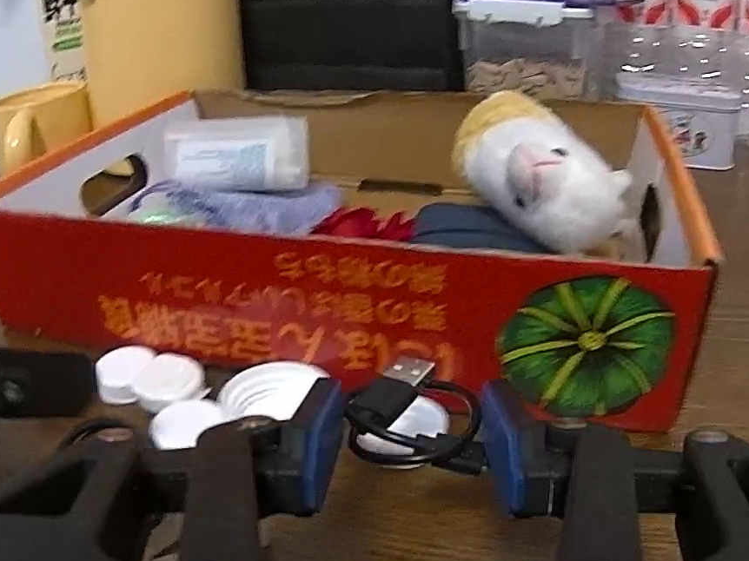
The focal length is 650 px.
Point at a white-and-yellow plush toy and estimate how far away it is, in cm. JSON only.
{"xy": [524, 161], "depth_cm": 27.0}
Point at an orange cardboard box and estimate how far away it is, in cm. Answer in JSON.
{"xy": [592, 337], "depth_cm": 20.6}
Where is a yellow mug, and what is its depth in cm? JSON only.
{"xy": [31, 122], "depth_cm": 44.2}
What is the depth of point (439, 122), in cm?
42.1
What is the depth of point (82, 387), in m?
0.15
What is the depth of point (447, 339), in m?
0.22
